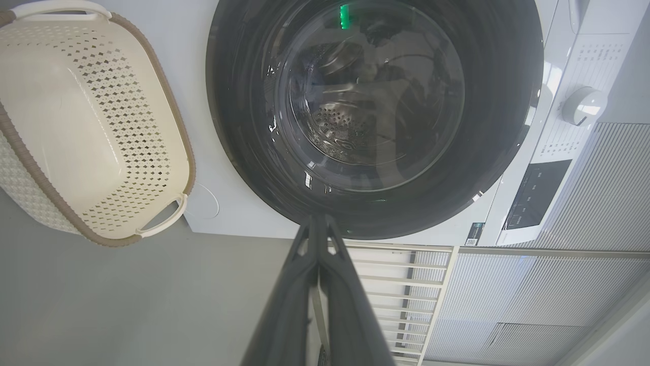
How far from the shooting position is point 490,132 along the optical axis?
13.45 inches

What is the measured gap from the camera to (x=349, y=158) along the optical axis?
0.451 meters

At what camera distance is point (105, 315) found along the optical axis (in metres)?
0.402

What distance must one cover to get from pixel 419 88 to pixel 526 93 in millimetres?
133

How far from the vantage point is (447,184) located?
1.301 ft

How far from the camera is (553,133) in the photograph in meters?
0.361

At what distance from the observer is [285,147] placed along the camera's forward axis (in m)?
0.425

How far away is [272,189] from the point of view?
0.431 m

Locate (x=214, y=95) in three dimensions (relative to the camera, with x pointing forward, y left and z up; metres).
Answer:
(0.365, 0.162, 0.121)

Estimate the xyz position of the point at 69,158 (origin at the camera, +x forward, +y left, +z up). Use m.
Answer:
(0.359, 0.382, 0.029)

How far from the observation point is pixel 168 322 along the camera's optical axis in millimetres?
540

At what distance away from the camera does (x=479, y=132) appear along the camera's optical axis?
349mm

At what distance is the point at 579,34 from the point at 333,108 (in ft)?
1.095

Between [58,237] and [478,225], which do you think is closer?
[58,237]

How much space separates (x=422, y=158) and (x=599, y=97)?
0.240m

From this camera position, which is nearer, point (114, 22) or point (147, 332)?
point (114, 22)

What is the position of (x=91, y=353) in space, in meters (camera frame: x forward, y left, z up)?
(0.375, 0.373, -0.281)

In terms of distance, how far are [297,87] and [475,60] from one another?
0.829ft

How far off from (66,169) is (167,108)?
0.552 ft

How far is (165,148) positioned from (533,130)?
1.944ft

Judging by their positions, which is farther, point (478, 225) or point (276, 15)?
point (478, 225)
